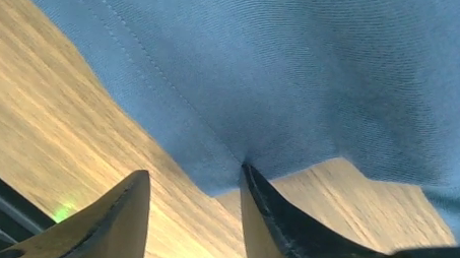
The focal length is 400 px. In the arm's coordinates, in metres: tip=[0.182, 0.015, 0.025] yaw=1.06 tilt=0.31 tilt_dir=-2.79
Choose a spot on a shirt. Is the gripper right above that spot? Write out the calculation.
Shirt: at (287, 9)
Going straight down, the gripper lands at: (198, 163)
Offset right in the picture ≈ 0.027 m
Offset up in the picture ≈ 0.066 m
Picture right, in the arm's axes = (cos(yaw), sin(yaw)) = (cos(1.06), sin(1.06)) = (0.489, 0.872)
Picture up, in the arm's axes = (-sin(yaw), cos(yaw)) = (-0.872, 0.489)
Move = offset right * picture right + offset up * picture up = 0.027 * (0.489, 0.872) + 0.066 * (-0.872, 0.489) = (-0.044, 0.056) m
Goal = tip + move = (0.182, 0.015) + (-0.044, 0.056) = (0.138, 0.071) m
Distance to move = sqrt((-0.044)^2 + 0.056^2) = 0.071 m
Lined up (within 0.02 m)? 0.071 >= 0.02, so no
